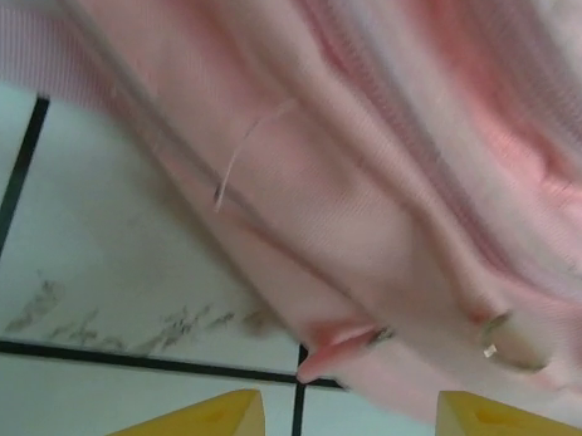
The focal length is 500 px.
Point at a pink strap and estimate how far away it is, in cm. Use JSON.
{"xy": [28, 48], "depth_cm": 15.1}
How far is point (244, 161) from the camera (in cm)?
11.2
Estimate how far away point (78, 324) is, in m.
0.143
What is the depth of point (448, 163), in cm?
10.0
